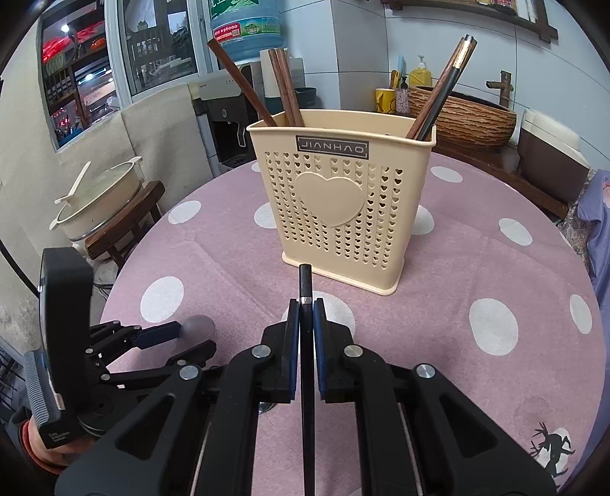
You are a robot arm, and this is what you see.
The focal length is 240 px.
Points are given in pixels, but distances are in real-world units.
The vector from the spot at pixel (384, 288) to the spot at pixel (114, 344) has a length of 0.254 m.
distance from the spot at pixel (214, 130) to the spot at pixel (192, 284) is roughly 0.815 m
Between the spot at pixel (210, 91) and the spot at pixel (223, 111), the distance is 0.103 m.
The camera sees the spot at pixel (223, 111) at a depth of 0.721 m.
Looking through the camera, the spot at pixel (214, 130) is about 0.833 m away.
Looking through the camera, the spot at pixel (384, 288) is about 0.218 m away.
